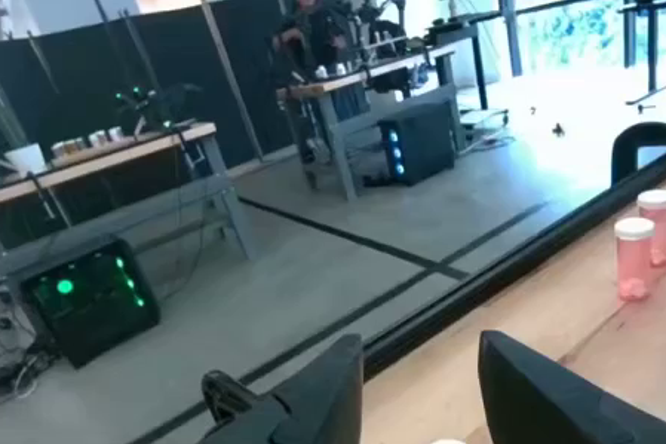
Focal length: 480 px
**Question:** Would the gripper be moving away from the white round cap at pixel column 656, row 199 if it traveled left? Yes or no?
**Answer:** yes

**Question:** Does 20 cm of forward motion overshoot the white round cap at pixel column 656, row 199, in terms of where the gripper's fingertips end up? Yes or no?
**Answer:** no

